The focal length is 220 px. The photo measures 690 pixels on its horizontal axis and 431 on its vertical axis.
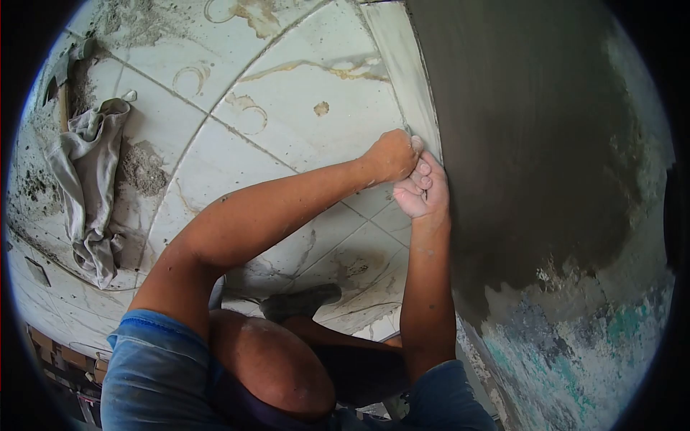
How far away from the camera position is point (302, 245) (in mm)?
481

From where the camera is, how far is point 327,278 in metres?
0.67

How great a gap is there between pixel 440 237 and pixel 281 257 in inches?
13.64

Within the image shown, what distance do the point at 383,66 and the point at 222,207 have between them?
271 mm

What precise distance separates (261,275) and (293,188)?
0.36 metres

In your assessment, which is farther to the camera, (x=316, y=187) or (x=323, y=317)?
(x=323, y=317)

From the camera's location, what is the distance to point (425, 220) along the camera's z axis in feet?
0.99

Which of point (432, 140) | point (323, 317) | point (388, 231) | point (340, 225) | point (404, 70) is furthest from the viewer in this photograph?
point (323, 317)

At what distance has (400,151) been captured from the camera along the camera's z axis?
26.3 centimetres

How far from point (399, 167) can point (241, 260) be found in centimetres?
21.4

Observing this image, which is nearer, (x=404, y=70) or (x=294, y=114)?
(x=404, y=70)

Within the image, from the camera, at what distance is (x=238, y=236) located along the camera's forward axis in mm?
200

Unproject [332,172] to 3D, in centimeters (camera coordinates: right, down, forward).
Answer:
(-1.4, -5.3, 24.2)

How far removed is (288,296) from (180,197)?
480 mm

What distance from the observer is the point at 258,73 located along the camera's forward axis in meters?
0.20

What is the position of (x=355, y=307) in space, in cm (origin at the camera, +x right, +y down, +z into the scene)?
(5.6, 45.5, 108.2)

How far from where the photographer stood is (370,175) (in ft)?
0.84

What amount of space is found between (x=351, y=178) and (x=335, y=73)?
141 millimetres

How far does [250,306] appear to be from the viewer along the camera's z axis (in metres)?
0.63

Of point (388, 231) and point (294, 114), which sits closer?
point (294, 114)

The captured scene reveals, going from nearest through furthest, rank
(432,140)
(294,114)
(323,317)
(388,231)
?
(294,114) → (432,140) → (388,231) → (323,317)

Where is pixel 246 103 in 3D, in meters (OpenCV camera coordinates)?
(-0.118, -0.141, 0.221)

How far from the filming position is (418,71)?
0.19 metres
